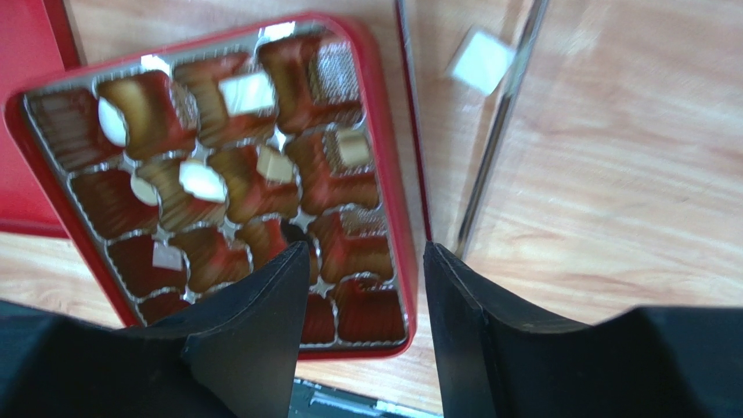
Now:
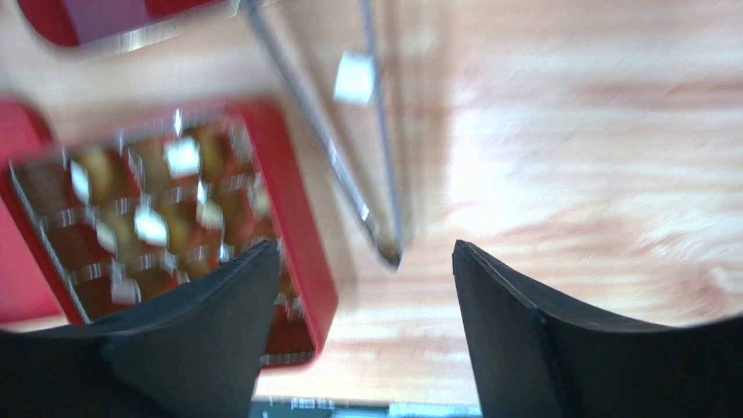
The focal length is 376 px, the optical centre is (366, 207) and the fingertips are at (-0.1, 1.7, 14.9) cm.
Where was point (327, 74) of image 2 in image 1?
[444, 42]
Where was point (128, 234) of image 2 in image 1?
[171, 187]
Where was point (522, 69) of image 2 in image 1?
[674, 110]
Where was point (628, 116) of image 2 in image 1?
out of view
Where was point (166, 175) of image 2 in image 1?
[223, 116]
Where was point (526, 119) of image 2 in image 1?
[648, 167]
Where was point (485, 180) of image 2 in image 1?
[573, 218]
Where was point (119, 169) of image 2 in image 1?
[161, 106]
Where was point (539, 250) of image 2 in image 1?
[595, 300]
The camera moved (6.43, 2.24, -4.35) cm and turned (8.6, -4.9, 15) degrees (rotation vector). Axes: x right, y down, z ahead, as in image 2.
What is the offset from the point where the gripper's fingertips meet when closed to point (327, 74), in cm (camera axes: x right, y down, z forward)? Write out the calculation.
Same point in image 1: (444, 42)
Lens distortion: small
Corrected for the turn = (444, 42) rotated by (-8.6, 4.9, -15) degrees = (436, 85)
Disparity in x = 436 - 327 = 109 px
Pixels from centre = 436 - 366 = 70 px
Depth = (focal length * move right - pixels from centre * move ahead) / disparity = (376 * 6.43 - 70 * (-4.35)) / 109 = (2417.68 - (-304.5)) / 109 = 2722.18 / 109 = 25.0 cm
Right of the camera = (x - centre x) * depth / focal length = (327 - 366) * 25.0 / 376 = -2.6 cm
Down from the camera = (y - centre y) * depth / focal length = (74 - 207) * 25.0 / 376 = -8.8 cm
Offset = (right, down, depth) - fingertips = (-2.6, -8.8, 25.0) - (-0.1, 1.7, 14.9) = (-2.5, -10.5, 10.1) cm
Between the fingers? no
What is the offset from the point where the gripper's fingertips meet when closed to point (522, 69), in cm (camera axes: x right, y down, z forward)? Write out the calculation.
Same point in image 1: (674, 110)
Lens distortion: small
Corrected for the turn = (674, 110) rotated by (-8.6, 4.9, -15) degrees = (686, 81)
Disparity in x = 686 - 522 = 164 px
Pixels from centre = 686 - 366 = 320 px
Depth = (focal length * move right - pixels from centre * move ahead) / disparity = (376 * 6.43 - 320 * (-4.35)) / 164 = (2417.68 - (-1392)) / 164 = 3809.68 / 164 = 23.2 cm
Right of the camera = (x - centre x) * depth / focal length = (522 - 366) * 23.2 / 376 = 9.6 cm
Down from the camera = (y - centre y) * depth / focal length = (69 - 207) * 23.2 / 376 = -8.5 cm
Offset = (right, down, depth) - fingertips = (9.6, -8.5, 23.2) - (-0.1, 1.7, 14.9) = (9.7, -10.2, 8.3) cm
Between the fingers? no
